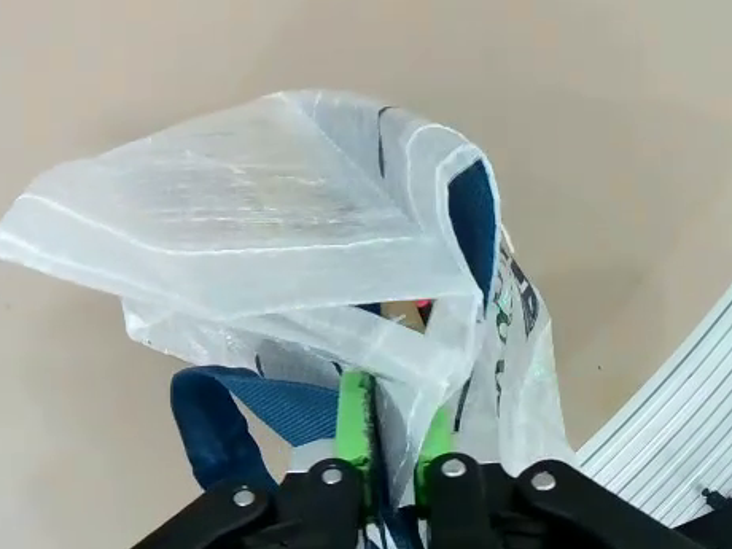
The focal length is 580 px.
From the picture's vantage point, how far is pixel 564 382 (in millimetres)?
443

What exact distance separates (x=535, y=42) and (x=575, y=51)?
1.29 inches

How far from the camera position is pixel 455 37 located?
1.183ft

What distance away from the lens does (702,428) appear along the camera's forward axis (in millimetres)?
686

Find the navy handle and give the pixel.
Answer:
[229,416]

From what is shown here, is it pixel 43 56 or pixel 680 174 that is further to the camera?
pixel 680 174

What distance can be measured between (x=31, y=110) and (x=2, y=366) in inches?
7.39

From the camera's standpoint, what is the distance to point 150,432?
399 mm

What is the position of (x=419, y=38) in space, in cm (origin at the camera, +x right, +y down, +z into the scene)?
(3.5, -15.5, 35.7)

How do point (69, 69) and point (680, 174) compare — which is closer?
point (69, 69)

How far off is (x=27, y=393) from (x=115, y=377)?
0.08m

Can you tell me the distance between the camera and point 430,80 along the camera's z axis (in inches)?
14.39

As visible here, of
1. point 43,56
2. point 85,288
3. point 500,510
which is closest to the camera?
point 500,510

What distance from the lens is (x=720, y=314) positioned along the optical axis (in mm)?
637

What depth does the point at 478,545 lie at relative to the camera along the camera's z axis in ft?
0.27

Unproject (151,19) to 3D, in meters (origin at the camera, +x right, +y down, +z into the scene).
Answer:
(-0.137, -0.161, 0.326)

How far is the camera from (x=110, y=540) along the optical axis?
1.377 ft

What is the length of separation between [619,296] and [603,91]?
163 mm
